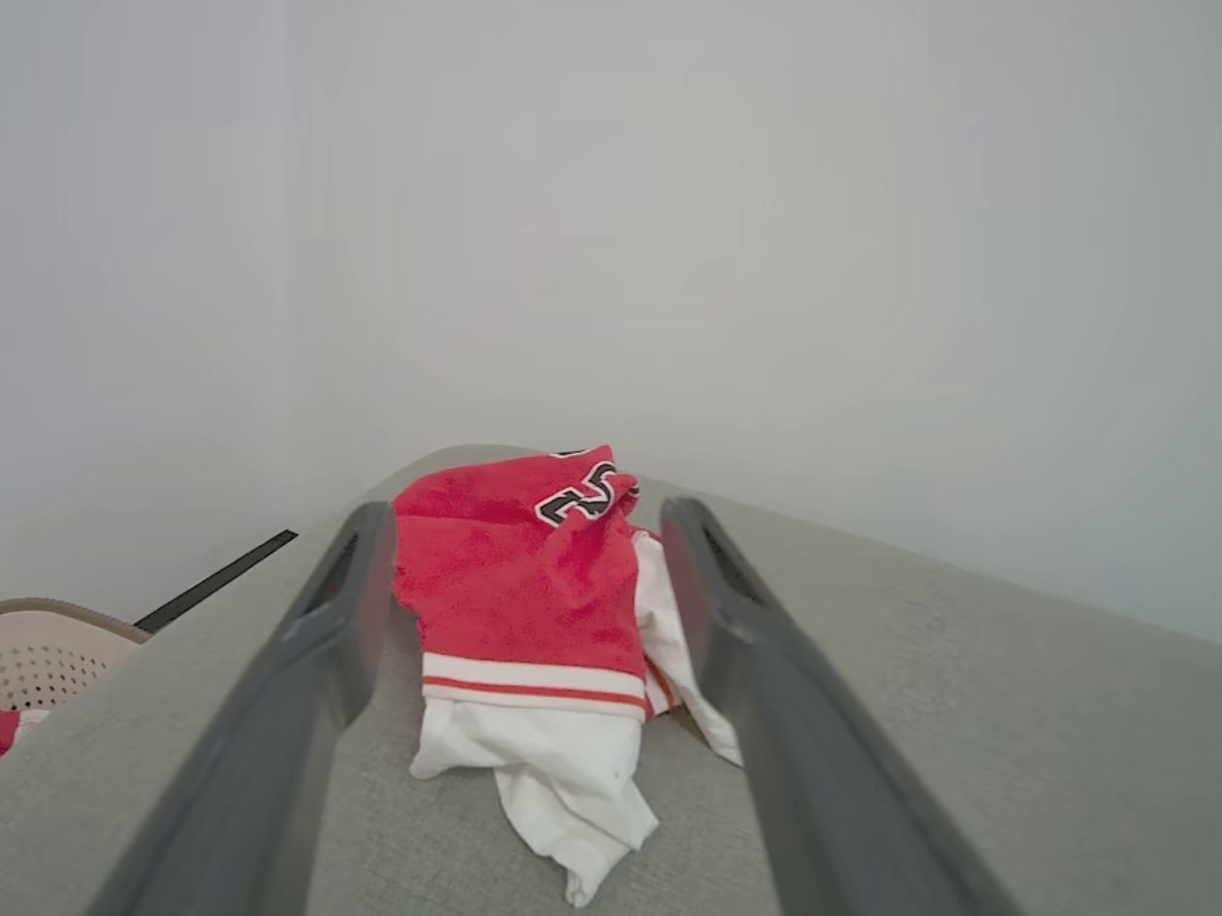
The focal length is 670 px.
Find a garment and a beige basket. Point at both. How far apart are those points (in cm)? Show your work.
Garment: at (531, 575), depth ≈ 27.4 cm
Beige basket: at (20, 656), depth ≈ 64.5 cm
Gap across the image ≈ 53.4 cm
Depth gap = 64.5 - 27.4 = 37.1 cm
Straight-line distance = √(gap across the image² + depth gap²) = √(53.4² + 37.1²) = 65.0 cm
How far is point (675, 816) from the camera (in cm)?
26.4
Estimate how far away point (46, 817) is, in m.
0.257
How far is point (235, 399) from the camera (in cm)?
85.8
